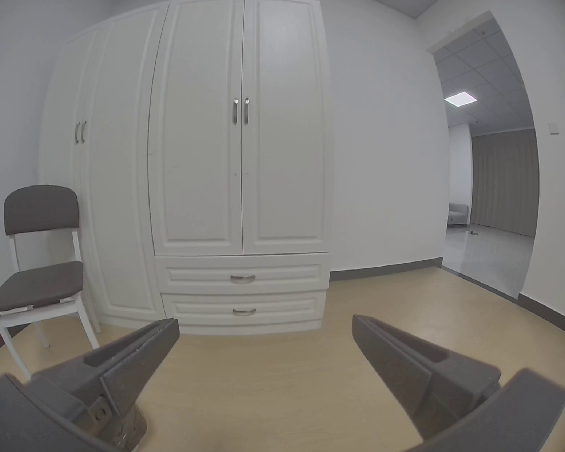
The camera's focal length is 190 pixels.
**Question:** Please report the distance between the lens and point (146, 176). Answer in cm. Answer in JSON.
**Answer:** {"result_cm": 65.3}

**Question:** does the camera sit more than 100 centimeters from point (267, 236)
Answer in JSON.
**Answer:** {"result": false}

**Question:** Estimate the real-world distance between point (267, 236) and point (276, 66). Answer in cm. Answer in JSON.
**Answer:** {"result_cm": 75.5}

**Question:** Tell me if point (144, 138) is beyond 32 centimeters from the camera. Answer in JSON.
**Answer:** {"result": true}

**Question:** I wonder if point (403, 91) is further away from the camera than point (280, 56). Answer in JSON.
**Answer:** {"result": true}

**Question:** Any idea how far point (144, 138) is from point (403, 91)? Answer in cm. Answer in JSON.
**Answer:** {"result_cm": 204.5}

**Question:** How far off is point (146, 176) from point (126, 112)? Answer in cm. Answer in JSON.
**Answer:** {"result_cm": 32.6}

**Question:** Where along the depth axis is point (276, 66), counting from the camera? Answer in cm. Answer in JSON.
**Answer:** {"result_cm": 67.2}

